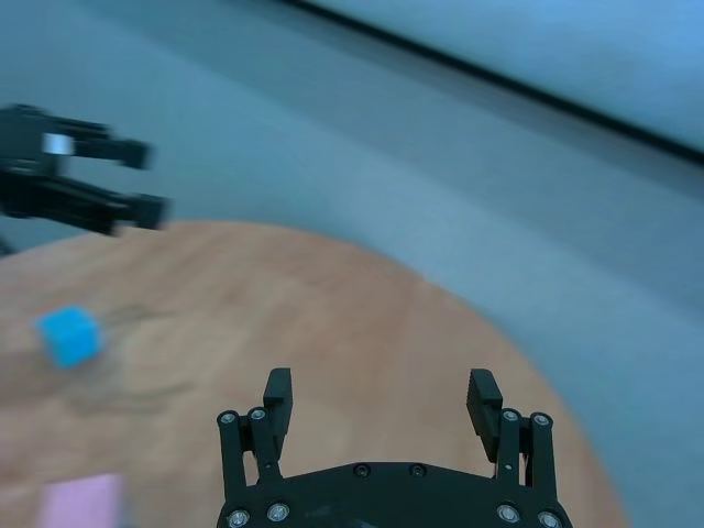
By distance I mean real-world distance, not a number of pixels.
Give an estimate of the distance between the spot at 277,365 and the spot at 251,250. roughly 17.2cm
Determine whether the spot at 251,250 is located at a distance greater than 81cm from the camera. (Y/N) N
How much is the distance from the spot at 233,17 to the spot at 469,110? roughly 34.2cm
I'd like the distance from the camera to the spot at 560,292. roughly 46.2cm
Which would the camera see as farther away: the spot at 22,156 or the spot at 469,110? the spot at 469,110
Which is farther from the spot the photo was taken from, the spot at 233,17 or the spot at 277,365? the spot at 233,17
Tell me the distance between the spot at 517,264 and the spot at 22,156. roughly 43.9cm
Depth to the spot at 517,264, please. roughly 47.8cm
